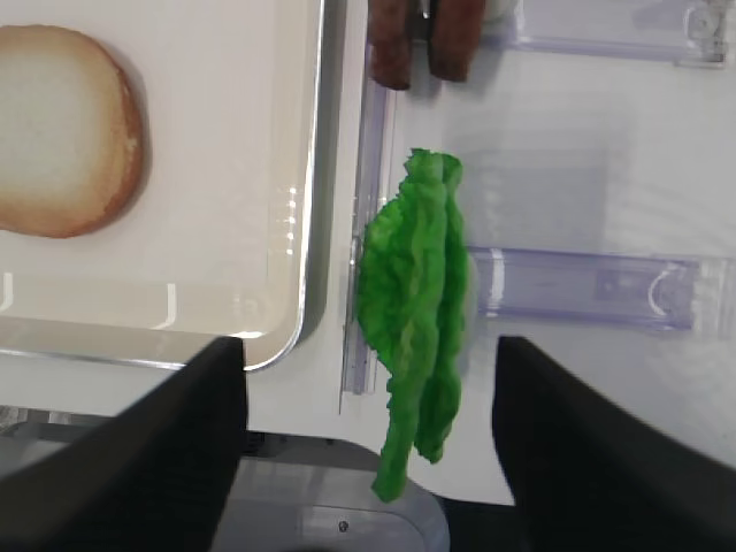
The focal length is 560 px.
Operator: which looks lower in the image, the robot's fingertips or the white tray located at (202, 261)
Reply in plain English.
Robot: In the image, the robot's fingertips appear lower than the white tray located at (202, 261).
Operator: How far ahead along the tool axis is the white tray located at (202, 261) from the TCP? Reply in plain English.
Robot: 153 mm.
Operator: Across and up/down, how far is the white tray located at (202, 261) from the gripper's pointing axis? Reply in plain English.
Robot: Move 82 mm left and 35 mm down.
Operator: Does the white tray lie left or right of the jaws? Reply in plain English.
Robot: It's left for the white tray.
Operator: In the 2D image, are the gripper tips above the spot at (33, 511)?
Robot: Yes.
